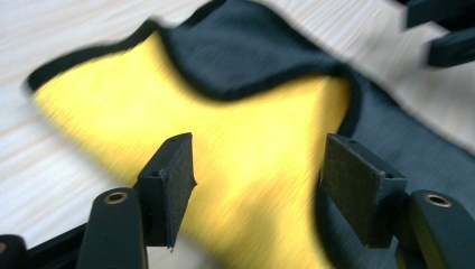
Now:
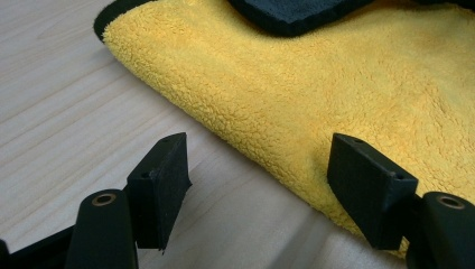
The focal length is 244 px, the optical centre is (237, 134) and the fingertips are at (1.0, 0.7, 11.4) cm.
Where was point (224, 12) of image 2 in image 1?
[165, 73]
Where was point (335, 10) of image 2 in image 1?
[264, 84]
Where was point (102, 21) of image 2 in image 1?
[36, 80]
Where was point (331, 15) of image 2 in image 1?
[260, 87]
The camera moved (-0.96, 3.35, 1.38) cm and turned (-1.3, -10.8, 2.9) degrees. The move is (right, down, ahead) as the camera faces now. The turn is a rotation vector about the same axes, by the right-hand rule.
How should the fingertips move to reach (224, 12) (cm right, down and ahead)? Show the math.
In image 1: (165, 73)
Lens distortion: small
Corrected for the turn = (165, 73) rotated by (1.3, 10.8, -2.9) degrees = (210, 72)
Disparity in y = 72 - 12 = 60 px
Pixels from centre = 72 - 134 = -62 px
Depth = (focal length × move down - pixels from centre × move ahead) / disparity = (244 × 3.35 - (-62) × 1.38) / 60 = (817.4 - (-85.56)) / 60 = 902.96 / 60 = 15.0 cm
Right of the camera = (x - centre x) × depth / focal length = (224 - 237) × 15.0 / 244 = -0.8 cm
Down from the camera = (y - centre y) × depth / focal length = (12 - 134) × 15.0 / 244 = -7.5 cm
From the fingertips = (right, down, depth) - fingertips = (-0.8, -7.5, 15.0) - (1.0, 0.7, 11.4) = (-1.8, -8.2, 3.6) cm
Between the fingers? no
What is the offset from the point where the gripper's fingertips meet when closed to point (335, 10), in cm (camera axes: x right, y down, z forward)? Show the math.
In image 1: (264, 84)
Lens distortion: small
Corrected for the turn = (264, 84) rotated by (1.3, 10.8, -2.9) degrees = (309, 74)
Disparity in y = 74 - 10 = 64 px
Pixels from centre = 74 - 134 = -60 px
Depth = (focal length × move down - pixels from centre × move ahead) / disparity = (244 × 3.35 - (-60) × 1.38) / 64 = (817.4 - (-82.8)) / 64 = 900.2 / 64 = 14.1 cm
Right of the camera = (x - centre x) × depth / focal length = (335 - 237) × 14.1 / 244 = 5.7 cm
Down from the camera = (y - centre y) × depth / focal length = (10 - 134) × 14.1 / 244 = -7.2 cm
From the fingertips = (right, down, depth) - fingertips = (5.7, -7.2, 14.1) - (1.0, 0.7, 11.4) = (4.7, -7.9, 2.7) cm
Between the fingers? no
